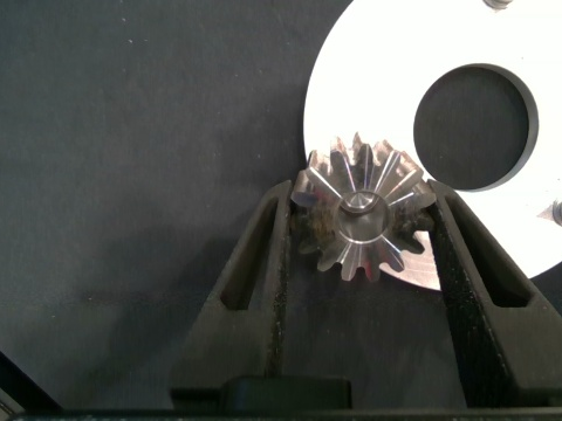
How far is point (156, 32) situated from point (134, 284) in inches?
4.17

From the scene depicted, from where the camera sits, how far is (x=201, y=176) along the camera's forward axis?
0.531 feet

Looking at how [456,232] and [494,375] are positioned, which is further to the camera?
[456,232]

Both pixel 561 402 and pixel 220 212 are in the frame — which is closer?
pixel 561 402

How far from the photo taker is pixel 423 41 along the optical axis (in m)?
0.14

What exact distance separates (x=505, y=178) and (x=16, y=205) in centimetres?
20.5

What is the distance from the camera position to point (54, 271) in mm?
178

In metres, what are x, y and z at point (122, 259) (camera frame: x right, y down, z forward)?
(-0.068, 0.021, 0.174)

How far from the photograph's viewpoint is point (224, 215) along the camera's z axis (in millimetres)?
165

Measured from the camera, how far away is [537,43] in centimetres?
13.3

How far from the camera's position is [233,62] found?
15.1cm

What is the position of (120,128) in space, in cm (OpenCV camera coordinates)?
(-6.4, -3.3, 16.1)

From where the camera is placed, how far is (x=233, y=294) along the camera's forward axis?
0.08 m

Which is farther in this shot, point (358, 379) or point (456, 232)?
point (358, 379)

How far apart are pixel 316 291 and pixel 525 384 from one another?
0.11 meters

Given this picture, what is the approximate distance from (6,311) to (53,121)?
90 mm

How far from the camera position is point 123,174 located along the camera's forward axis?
165 mm

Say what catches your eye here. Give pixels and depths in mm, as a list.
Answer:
- white disc (552, 70): 134 mm
